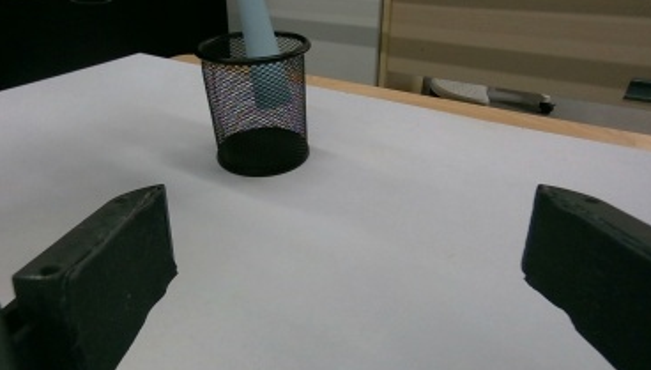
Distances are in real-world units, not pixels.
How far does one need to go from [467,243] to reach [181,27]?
1.270 m

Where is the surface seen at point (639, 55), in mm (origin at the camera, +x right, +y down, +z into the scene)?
(915, -378, 1137)

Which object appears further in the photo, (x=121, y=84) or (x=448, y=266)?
(x=121, y=84)

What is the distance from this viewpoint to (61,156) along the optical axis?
0.343 metres

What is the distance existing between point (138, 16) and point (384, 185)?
1086mm

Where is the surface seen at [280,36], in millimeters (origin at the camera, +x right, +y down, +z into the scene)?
(-39, -127, 323)

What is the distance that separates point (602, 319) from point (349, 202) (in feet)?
0.709

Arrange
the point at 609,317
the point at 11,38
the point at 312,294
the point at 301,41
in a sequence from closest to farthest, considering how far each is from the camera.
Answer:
the point at 609,317 → the point at 312,294 → the point at 301,41 → the point at 11,38

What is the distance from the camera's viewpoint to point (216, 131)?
315 millimetres

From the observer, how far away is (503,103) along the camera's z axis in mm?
1973

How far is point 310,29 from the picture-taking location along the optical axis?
1.582m

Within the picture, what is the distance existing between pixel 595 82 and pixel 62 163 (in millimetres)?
1440

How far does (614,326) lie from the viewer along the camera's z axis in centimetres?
7.1

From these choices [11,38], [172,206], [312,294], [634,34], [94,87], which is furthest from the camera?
[634,34]

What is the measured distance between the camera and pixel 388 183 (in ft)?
1.009

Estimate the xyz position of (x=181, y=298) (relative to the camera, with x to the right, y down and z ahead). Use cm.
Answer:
(-7.9, 6.2, 21.0)

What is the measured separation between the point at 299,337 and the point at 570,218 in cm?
14.6

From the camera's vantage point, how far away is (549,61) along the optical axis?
125.7 centimetres

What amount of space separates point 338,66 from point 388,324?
4.975 ft

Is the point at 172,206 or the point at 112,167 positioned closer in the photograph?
the point at 172,206

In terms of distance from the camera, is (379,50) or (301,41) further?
(379,50)

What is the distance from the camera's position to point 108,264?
0.063 m

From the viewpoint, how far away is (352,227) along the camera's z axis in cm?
26.1
